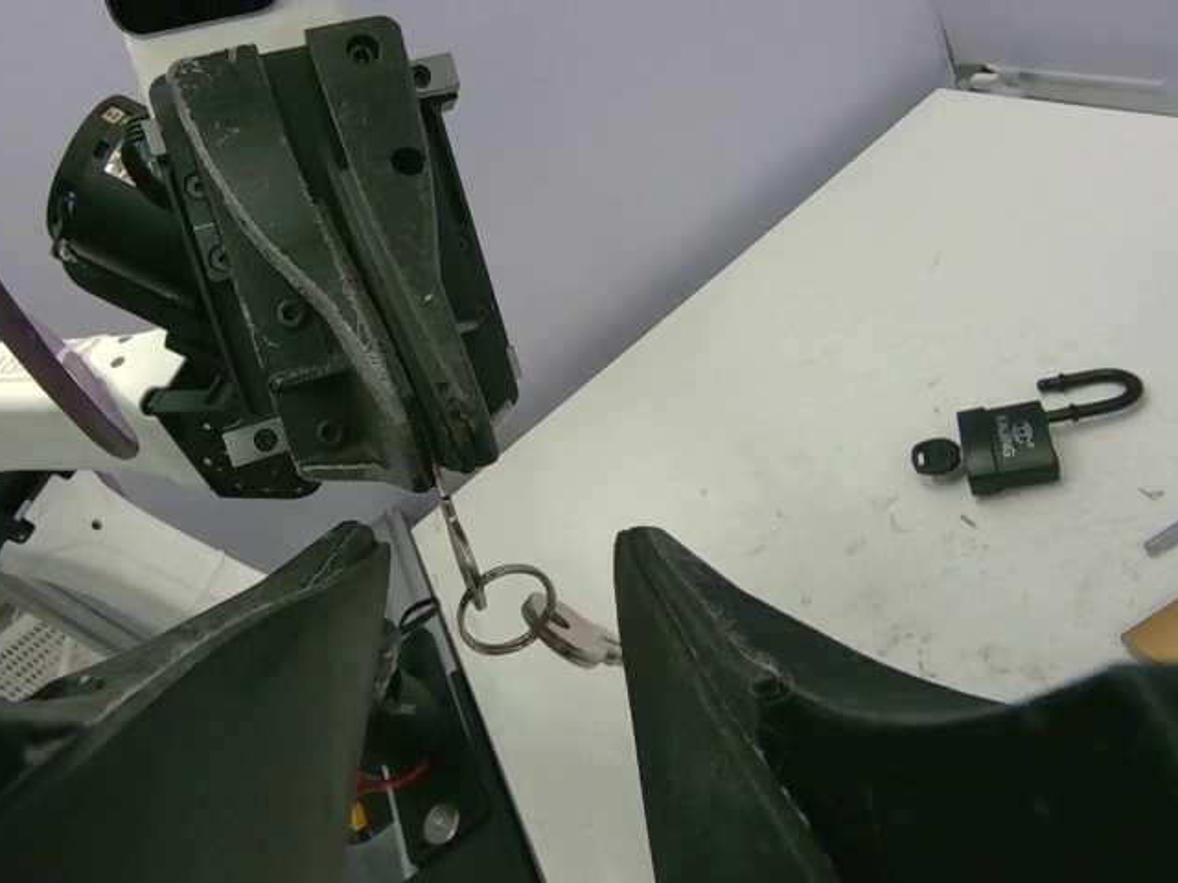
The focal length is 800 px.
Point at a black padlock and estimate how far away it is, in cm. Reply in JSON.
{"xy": [1009, 458], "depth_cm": 47.7}
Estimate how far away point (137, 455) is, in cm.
35.1
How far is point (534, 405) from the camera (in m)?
0.871
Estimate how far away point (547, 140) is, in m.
0.744
